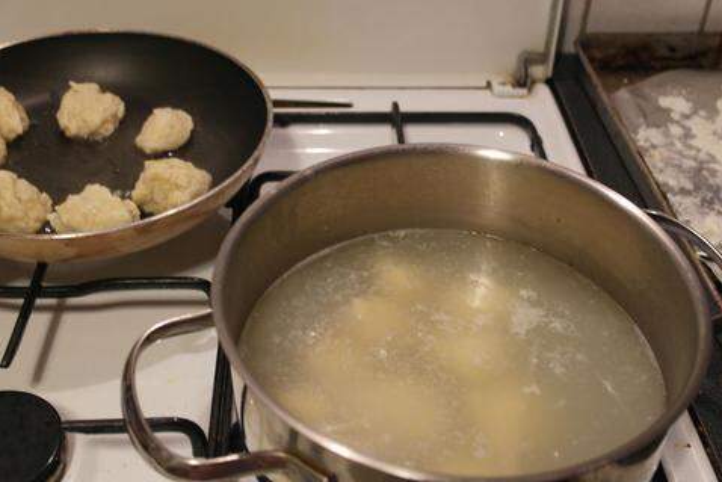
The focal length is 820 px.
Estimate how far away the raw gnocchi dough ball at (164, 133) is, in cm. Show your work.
Endpoints: (139, 131), (193, 130)
Actual size ≈ 5.4 cm
Size in the image = sqrt((193 - 139)^2 + (131 - 130)^2) = 54 px
Depth = focal length * actual size / size in the image = 820 * 5.4 / 54 = 82.0 cm
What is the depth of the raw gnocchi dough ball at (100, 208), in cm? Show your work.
Endpoints: (48, 220), (138, 207)
Actual size ≈ 7.7 cm
Size in the image = sqrt((138 - 48)^2 + (220 - 207)^2) = 91 px
Depth = focal length * actual size / size in the image = 820 * 7.7 / 91 = 69.4 cm
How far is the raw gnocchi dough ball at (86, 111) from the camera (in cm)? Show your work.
Endpoints: (56, 112), (125, 112)
Actual size ≈ 6.9 cm
Size in the image = 125 - 56 = 69 px
Depth = focal length * actual size / size in the image = 820 * 6.9 / 69 = 82.0 cm
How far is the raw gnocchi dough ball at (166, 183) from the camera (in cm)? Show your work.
Endpoints: (131, 200), (208, 172)
Actual size ≈ 7.3 cm
Size in the image = sqrt((208 - 131)^2 + (200 - 172)^2) = 82 px
Depth = focal length * actual size / size in the image = 820 * 7.3 / 82 = 73.0 cm
